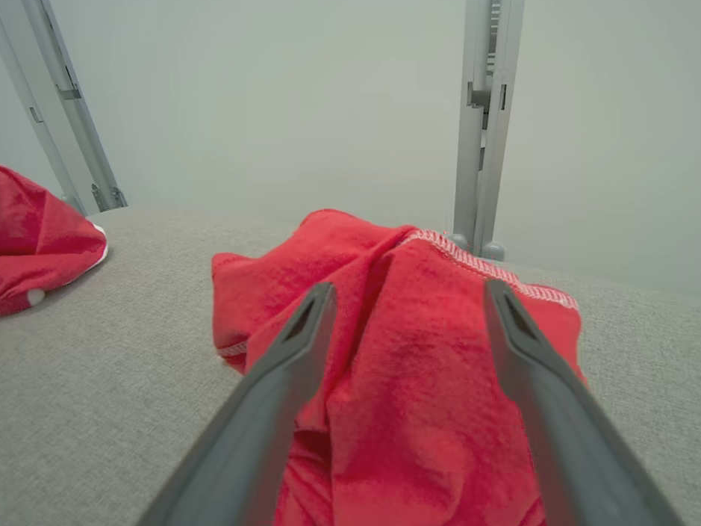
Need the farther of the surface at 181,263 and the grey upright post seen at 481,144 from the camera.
the grey upright post seen at 481,144
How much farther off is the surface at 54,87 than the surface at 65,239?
approx. 0.621 metres
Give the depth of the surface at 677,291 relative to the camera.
approx. 0.533 metres
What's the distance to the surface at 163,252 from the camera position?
approx. 0.413 metres
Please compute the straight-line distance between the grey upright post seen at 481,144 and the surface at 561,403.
approx. 0.603 metres
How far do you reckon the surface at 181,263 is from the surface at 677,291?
approx. 0.712 metres
